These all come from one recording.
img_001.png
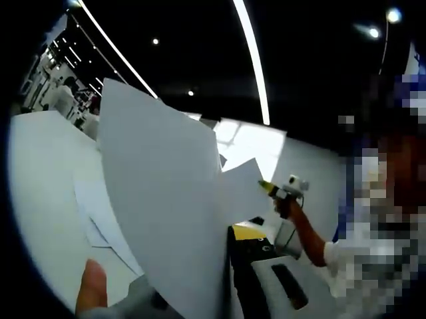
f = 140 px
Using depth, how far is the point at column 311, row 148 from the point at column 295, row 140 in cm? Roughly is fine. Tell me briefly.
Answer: roughly 39 centimetres
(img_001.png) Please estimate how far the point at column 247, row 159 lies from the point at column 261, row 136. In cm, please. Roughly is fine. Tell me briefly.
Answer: 62 centimetres or so.
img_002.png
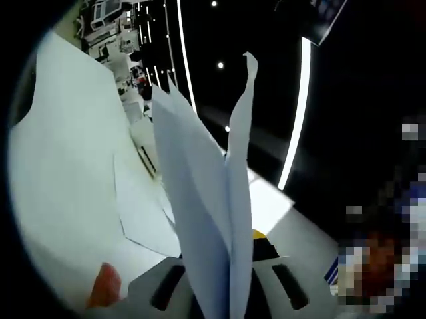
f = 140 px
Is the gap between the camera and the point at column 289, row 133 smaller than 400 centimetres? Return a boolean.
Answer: true
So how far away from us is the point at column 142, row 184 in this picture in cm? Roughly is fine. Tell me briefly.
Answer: Roughly 40 centimetres from the viewpoint.
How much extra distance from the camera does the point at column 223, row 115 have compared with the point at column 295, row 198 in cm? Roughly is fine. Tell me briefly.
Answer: Looks like 52 centimetres.
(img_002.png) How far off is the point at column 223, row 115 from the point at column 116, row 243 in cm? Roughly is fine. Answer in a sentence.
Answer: The distance is about 375 centimetres.
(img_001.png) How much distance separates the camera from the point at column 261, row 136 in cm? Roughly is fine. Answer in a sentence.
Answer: The point at column 261, row 136 sits about 298 centimetres away.
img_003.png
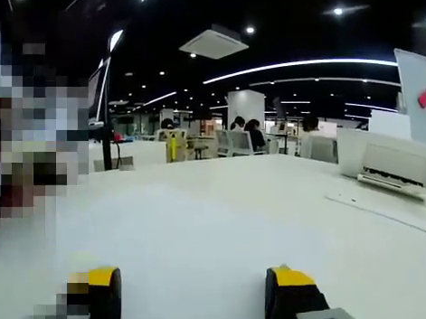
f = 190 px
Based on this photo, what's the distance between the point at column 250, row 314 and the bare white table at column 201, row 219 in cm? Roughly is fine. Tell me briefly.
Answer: About 14 centimetres, straight-line.
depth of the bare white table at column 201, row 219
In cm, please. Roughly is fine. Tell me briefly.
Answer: Maybe 21 centimetres.
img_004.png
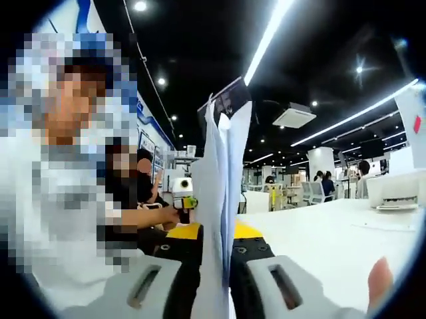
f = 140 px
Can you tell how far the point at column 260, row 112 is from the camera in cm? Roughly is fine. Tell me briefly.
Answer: 343 centimetres, roughly.
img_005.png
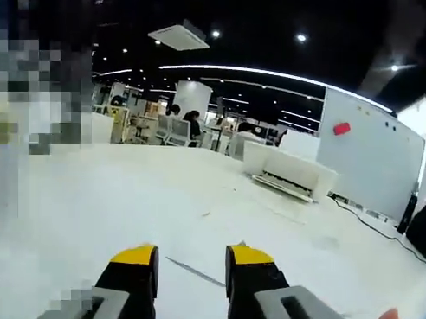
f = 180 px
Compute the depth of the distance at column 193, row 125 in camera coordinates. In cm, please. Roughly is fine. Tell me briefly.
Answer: Maybe 337 centimetres.
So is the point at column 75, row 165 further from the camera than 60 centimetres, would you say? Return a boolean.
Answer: false
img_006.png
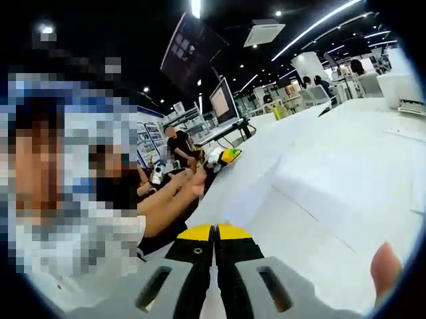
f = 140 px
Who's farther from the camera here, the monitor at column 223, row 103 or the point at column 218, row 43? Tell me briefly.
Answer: Farther: the monitor at column 223, row 103
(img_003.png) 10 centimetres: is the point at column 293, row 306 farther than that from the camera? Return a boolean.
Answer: false
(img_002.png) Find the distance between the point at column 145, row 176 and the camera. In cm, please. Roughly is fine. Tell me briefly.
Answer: Roughly 56 centimetres.
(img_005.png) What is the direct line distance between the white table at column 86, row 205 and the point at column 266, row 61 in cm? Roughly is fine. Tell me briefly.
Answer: 431 centimetres or so.
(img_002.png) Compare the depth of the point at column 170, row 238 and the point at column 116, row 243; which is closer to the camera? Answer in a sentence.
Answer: It's the point at column 116, row 243.
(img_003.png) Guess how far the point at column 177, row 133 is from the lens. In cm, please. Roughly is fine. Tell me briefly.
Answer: Roughly 256 centimetres.
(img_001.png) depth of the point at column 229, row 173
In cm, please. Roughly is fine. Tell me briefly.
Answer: Somewhere near 40 centimetres.
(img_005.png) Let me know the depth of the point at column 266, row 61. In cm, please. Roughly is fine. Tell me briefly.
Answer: 357 centimetres from the camera.
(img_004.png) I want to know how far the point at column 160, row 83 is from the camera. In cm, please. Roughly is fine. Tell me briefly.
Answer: Looks like 248 centimetres.
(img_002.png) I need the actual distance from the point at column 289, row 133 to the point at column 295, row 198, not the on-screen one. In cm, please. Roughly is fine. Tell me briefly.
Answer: 171 centimetres or so.
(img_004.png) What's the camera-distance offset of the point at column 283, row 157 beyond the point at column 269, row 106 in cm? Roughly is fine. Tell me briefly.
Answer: 193 centimetres farther.
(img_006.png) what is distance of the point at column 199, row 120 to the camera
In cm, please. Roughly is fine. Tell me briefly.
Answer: Depth: 443 centimetres.
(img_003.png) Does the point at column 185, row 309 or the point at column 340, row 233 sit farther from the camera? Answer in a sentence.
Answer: The point at column 340, row 233 is further away.
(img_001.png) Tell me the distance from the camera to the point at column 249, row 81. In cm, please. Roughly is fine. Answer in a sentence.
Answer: That's 228 centimetres.
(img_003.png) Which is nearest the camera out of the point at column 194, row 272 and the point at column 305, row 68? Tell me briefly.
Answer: The point at column 194, row 272.
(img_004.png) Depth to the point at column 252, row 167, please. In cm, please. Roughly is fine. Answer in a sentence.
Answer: It's roughly 519 centimetres from the lens.
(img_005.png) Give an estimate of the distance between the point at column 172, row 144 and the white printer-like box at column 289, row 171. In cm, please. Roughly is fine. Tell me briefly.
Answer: Estimated: 285 centimetres.
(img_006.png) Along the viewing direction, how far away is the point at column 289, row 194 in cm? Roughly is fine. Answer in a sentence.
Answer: That's 24 centimetres.
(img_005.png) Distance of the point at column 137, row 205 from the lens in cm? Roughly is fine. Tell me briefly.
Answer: Looks like 29 centimetres.
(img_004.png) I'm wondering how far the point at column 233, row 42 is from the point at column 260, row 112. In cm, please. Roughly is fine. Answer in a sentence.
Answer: The distance is about 215 centimetres.
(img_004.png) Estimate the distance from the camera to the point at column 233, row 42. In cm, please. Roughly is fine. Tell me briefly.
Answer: Approximately 156 centimetres.
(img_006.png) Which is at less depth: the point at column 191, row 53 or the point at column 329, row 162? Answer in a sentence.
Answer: That would be the point at column 329, row 162.
